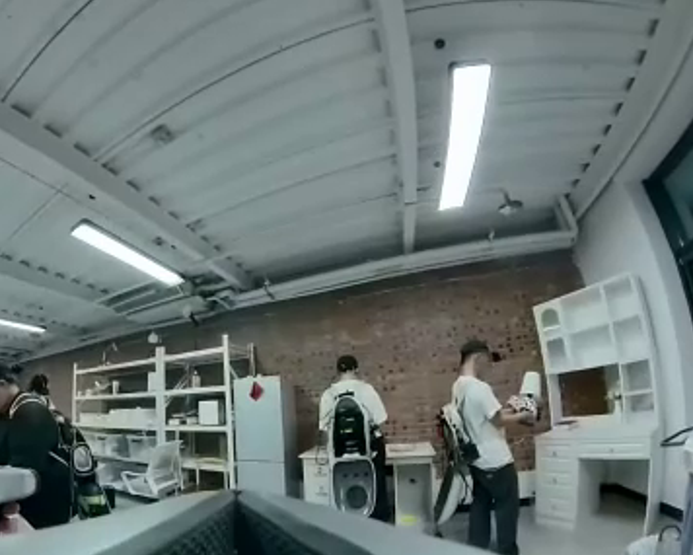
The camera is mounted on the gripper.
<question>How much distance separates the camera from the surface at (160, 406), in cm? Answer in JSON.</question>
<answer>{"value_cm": 267.9}</answer>
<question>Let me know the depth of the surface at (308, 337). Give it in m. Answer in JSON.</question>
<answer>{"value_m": 3.420}</answer>
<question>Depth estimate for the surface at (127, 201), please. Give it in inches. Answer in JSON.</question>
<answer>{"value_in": 70.6}</answer>
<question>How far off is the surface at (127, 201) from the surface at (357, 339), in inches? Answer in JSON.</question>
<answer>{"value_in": 104.2}</answer>
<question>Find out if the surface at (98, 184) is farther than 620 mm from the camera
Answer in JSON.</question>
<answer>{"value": true}</answer>
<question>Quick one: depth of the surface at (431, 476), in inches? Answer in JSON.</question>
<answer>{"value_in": 89.4}</answer>
